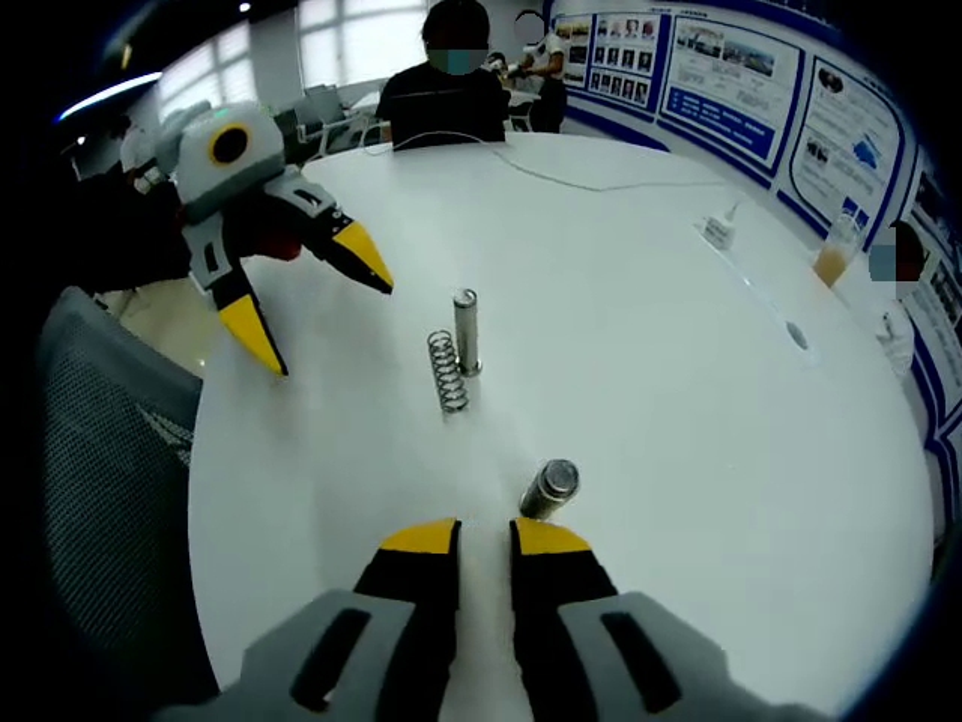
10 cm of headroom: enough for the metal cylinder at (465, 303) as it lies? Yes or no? Yes.
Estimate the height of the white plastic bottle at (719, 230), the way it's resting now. 4.2 cm.
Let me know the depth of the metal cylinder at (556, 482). 10.0 cm.
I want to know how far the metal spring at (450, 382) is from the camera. 18.5 cm.
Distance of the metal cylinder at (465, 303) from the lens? 14.6 cm.
